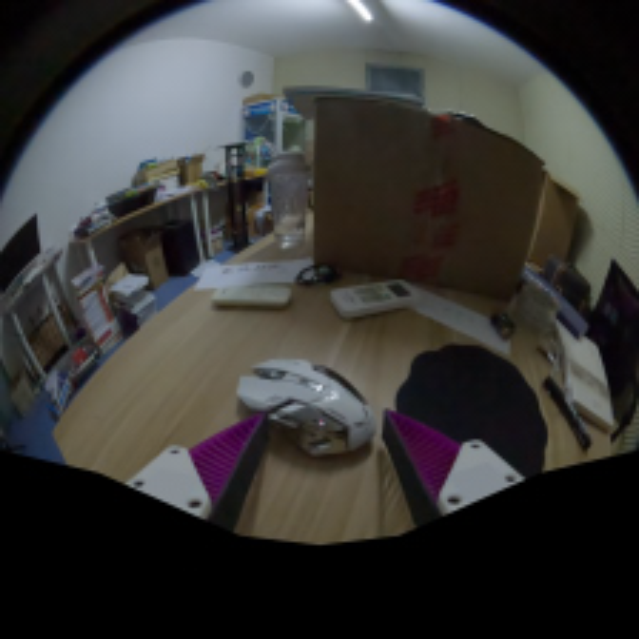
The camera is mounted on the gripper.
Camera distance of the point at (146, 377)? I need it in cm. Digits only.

23.4

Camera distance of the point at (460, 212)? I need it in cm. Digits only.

32.9

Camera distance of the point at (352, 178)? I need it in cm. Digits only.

34.4

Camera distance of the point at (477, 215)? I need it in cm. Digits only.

32.2

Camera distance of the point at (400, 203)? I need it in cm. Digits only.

35.1

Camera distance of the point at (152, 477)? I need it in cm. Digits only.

6.5

